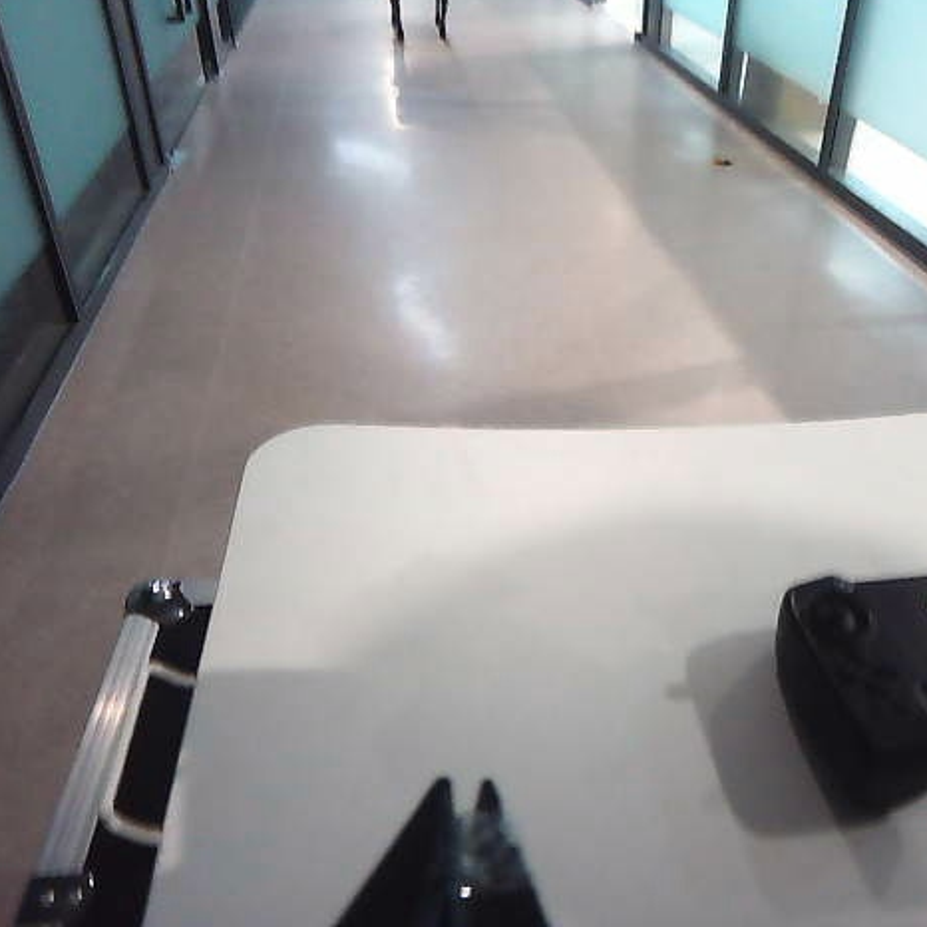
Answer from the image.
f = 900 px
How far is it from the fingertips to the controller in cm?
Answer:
34.7 cm
